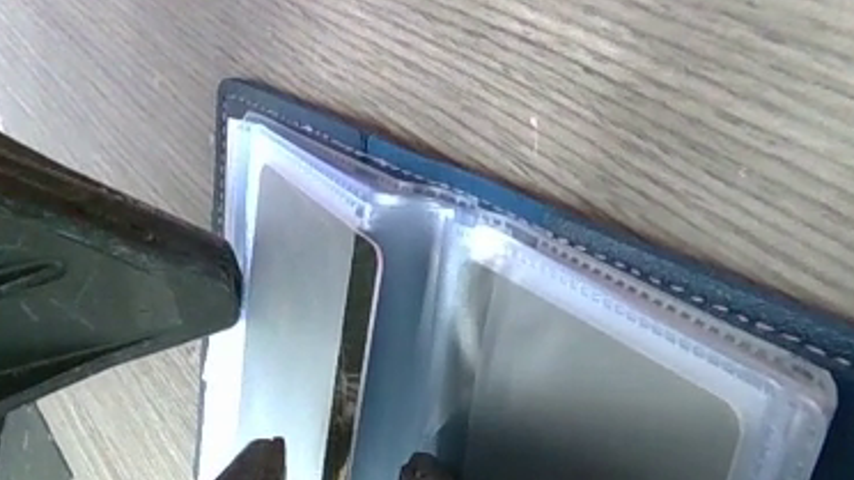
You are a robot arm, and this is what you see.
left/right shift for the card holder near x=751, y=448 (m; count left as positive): -0.045
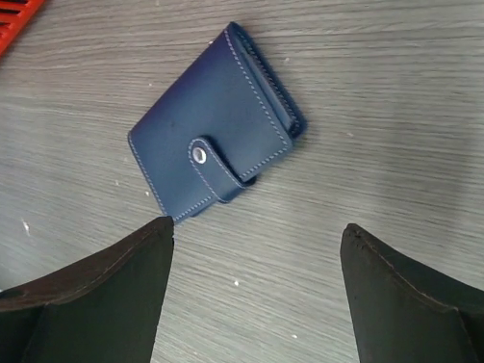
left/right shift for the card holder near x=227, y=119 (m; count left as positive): +0.016
